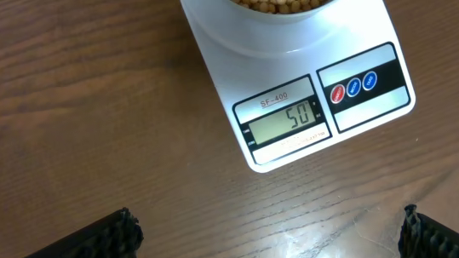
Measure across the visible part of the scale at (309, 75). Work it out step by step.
Actual size ≈ 15.0 cm
Edge pixels: (212, 78), (385, 8)
Apparent size = √((385 - 212)² + (78 - 8)²) = 187 px
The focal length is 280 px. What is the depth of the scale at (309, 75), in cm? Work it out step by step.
Depth = focal length · actual size / apparent size = 280 · 15.0 / 187 = 22.5 cm
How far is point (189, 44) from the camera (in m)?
0.238
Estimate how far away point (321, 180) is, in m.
0.243
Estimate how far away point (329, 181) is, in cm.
24.4
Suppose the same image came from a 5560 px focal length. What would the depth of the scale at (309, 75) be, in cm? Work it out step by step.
Depth = focal length · actual size / apparent size = 5560 · 15.0 / 187 = 446.0 cm
